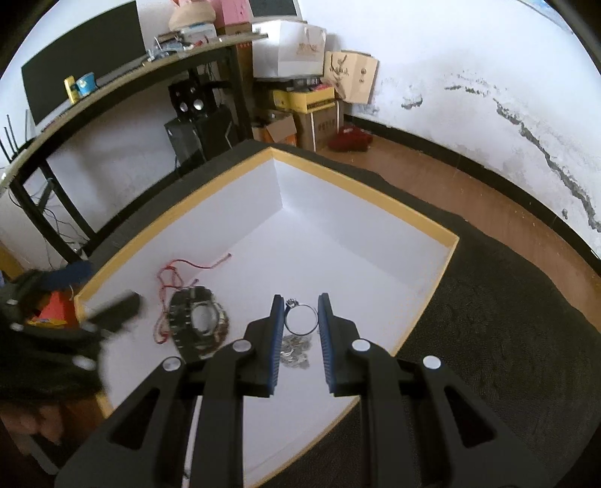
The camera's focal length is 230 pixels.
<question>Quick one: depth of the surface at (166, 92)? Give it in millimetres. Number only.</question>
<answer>865</answer>
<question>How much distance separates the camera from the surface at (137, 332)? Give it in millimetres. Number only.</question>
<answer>237</answer>
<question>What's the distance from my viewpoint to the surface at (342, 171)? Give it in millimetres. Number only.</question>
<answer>423</answer>
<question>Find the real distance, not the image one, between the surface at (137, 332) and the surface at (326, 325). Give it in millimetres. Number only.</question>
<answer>287</answer>
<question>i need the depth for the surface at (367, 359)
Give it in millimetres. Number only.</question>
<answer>69</answer>
